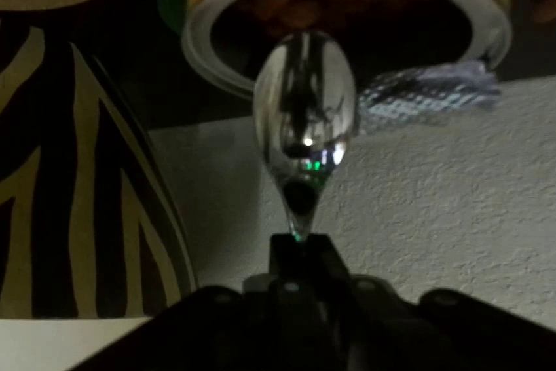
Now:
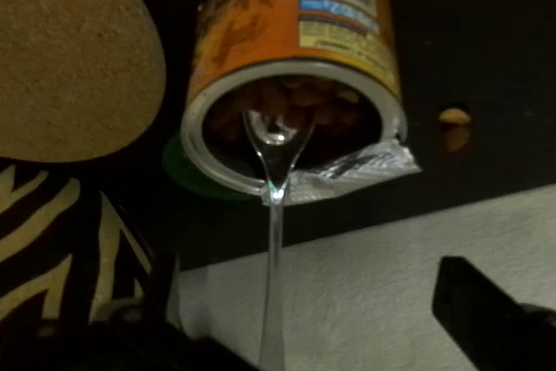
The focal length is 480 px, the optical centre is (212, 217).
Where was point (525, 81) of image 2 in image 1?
out of view
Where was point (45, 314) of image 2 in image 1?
[15, 234]
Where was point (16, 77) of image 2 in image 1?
out of view
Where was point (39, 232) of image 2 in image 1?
out of view
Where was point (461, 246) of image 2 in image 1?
[506, 131]
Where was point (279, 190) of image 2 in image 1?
moved
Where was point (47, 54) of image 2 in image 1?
out of view
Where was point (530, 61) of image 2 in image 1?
out of view
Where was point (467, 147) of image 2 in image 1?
out of view
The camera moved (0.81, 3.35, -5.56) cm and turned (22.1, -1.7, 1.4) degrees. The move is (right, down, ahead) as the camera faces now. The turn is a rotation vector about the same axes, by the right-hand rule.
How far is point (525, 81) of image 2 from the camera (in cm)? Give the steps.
Match in image 1: out of view, so can't triangulate
Estimated depth ≈ 22.8 cm
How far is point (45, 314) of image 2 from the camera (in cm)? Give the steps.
Match in image 1: (15, 234)
Lens distortion: small
Without the rotation = (15, 234) rotated by (-22.1, 1.7, -1.4) degrees = (16, 436)
Shift in y = 436 − 314 = 122 px
Pixels from centre = 436 − 217 = 219 px
Depth = (focal length × move down − pixels from centre × move ahead) / shift = (480 × 3.35 − 219 × (-5.56)) / 122 = (1608 − (-1217.64)) / 122 = 2825.64 / 122 = 23.2 cm
